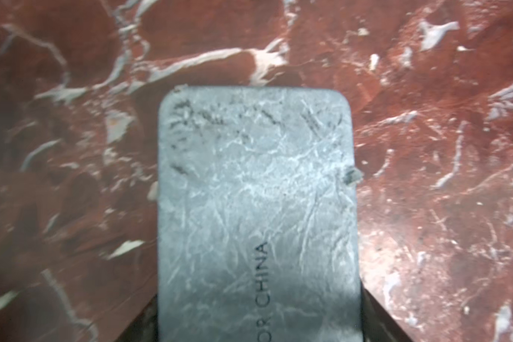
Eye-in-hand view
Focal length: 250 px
For the tool tip to get to the case, move it 0 centimeters left, 4 centimeters up and 0 centimeters back.
